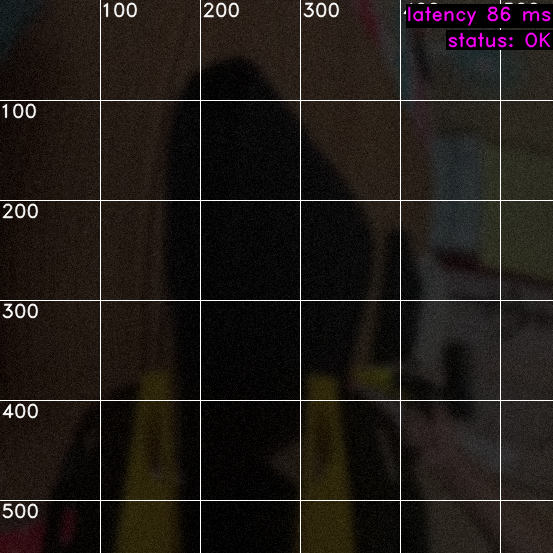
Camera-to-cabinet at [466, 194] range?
7 ft.
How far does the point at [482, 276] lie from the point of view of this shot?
8 ft.
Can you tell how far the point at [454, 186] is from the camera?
8 ft or so.
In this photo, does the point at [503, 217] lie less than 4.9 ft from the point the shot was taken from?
No
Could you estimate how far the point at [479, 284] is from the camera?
Looks like 8 ft.
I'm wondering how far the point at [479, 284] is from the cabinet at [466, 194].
It comes to 3 ft.
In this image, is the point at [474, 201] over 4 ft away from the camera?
Yes
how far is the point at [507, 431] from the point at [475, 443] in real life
Just about 1 ft.
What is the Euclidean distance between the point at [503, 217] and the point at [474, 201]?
Looks like 1 ft.
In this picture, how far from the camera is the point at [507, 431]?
The point at [507, 431] sits about 8 ft away.
